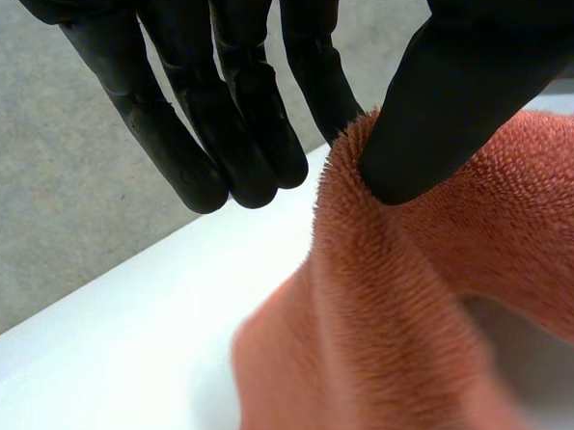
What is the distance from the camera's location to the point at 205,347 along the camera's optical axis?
37.5cm

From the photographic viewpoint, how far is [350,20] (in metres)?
0.766

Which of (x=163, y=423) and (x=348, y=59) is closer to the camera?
(x=163, y=423)

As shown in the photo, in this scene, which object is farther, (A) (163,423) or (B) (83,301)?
(B) (83,301)

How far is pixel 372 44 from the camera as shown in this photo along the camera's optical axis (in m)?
0.801

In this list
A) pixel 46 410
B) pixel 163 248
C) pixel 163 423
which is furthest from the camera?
pixel 163 248

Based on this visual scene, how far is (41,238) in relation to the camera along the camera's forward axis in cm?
61.2

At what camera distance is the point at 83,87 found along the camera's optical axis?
0.587 m

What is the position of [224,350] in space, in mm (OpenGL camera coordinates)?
(-59, -128, -360)

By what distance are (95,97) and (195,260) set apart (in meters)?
0.306

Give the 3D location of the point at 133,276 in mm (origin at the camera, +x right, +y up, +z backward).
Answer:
(-240, -96, -598)

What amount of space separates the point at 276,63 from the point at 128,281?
18.45 inches

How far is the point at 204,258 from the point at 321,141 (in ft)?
1.259

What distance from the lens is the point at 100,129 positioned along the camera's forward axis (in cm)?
61.1

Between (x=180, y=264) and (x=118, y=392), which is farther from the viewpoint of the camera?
(x=180, y=264)

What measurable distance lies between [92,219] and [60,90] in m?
0.207

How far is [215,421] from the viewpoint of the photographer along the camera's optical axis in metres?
0.294

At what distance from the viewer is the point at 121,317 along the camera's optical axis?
495mm

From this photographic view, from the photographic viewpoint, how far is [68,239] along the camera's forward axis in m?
0.629

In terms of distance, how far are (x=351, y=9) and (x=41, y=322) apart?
2.612 feet

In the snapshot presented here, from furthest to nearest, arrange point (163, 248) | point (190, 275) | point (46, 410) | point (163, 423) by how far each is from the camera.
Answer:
point (163, 248)
point (190, 275)
point (46, 410)
point (163, 423)

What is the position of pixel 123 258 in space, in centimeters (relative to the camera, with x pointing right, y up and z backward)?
(-28.7, -7.8, -67.2)

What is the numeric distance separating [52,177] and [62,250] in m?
0.121
